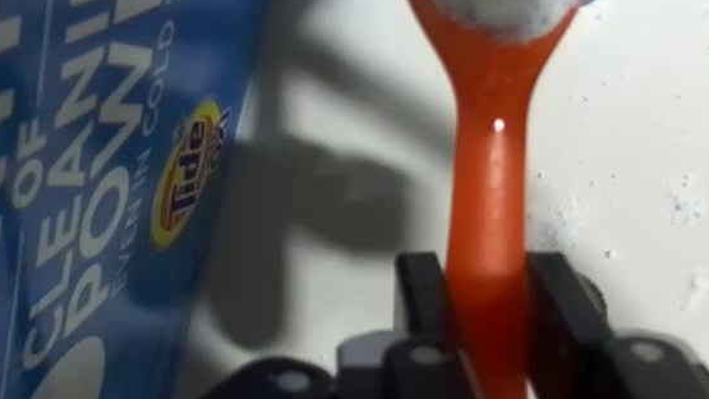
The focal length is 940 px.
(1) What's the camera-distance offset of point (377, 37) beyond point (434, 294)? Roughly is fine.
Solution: 5 in.
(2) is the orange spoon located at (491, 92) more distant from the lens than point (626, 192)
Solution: No.
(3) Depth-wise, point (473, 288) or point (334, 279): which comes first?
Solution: Point (473, 288).
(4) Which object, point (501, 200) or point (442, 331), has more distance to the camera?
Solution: Point (501, 200).
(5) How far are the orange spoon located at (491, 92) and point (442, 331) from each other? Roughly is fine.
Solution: 2 in.
